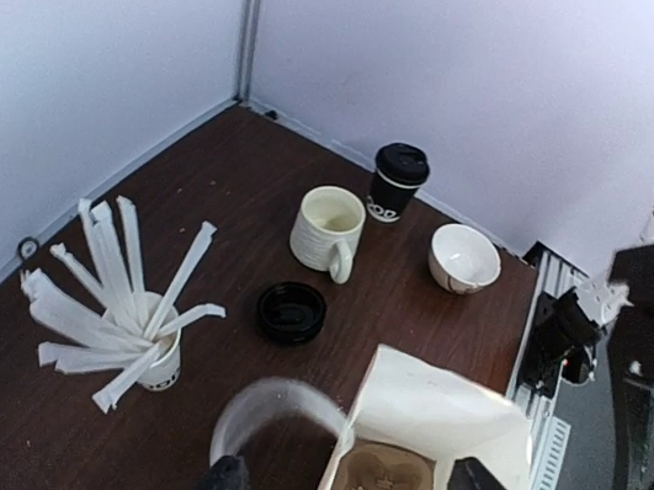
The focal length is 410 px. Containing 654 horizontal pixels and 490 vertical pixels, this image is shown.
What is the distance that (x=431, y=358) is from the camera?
1.822 ft

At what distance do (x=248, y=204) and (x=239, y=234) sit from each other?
0.208ft

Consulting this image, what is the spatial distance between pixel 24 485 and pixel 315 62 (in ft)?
2.719

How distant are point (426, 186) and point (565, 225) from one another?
0.951 ft

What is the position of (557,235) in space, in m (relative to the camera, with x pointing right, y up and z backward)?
(0.448, 0.022, -0.723)

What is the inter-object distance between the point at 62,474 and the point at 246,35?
81.1 cm

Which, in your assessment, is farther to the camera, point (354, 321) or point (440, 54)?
point (440, 54)

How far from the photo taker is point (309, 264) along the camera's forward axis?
603 millimetres

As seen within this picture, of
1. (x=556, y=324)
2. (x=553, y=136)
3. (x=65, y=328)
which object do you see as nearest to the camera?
(x=65, y=328)

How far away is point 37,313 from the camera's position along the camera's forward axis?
26.4 cm

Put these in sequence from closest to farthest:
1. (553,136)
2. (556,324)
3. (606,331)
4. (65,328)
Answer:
(65,328)
(606,331)
(556,324)
(553,136)

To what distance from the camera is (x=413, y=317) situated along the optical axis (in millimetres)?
594

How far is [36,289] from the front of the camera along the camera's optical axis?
268 mm

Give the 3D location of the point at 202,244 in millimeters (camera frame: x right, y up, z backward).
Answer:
(-116, 1, -375)

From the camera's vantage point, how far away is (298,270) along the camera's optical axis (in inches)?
23.92

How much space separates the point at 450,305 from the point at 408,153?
24.8 centimetres

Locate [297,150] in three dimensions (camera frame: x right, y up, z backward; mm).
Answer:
(-57, 180, -778)

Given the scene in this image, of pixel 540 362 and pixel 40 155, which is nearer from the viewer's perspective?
pixel 40 155

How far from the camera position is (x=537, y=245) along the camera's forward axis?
75.7 cm

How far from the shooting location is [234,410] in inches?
18.05

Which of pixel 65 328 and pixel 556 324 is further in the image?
pixel 556 324

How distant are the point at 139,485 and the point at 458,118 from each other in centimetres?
73.5

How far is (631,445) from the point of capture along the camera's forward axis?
0.349ft
